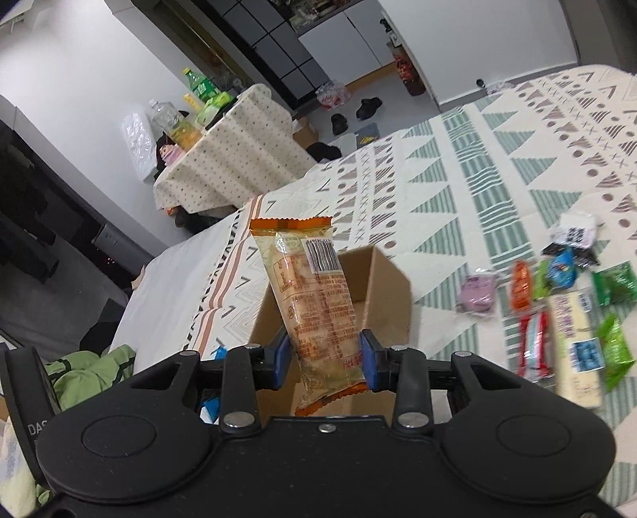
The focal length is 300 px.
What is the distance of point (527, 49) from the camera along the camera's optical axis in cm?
94.4

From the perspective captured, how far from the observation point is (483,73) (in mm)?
1146

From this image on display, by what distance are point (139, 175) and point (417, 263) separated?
70.55 inches

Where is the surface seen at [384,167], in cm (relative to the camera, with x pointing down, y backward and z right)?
(-19.1, -57.8, 11.7)

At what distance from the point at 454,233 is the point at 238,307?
1.407 feet

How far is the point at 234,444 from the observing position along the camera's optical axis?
48 mm

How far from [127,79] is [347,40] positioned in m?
1.804

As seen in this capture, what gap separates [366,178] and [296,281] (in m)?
0.521

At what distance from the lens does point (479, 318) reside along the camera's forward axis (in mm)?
284

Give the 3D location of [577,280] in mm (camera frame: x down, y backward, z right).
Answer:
(19, -227, 262)

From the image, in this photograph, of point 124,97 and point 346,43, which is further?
point 346,43

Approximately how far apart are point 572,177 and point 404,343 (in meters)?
0.323

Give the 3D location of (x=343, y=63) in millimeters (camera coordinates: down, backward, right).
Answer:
(-1791, -2252, 152)

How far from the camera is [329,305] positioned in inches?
5.24

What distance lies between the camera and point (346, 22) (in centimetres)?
191.0

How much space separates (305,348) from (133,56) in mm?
2025

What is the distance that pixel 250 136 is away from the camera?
874 mm

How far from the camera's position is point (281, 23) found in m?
2.327

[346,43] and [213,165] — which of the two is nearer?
[213,165]

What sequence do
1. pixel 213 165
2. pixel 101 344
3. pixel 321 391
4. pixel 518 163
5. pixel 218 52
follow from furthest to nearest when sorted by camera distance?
pixel 218 52 → pixel 101 344 → pixel 213 165 → pixel 518 163 → pixel 321 391

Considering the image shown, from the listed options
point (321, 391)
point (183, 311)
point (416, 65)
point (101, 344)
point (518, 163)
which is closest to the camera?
point (321, 391)

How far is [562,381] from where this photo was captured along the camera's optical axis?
0.540 ft

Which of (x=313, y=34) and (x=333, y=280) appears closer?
(x=333, y=280)
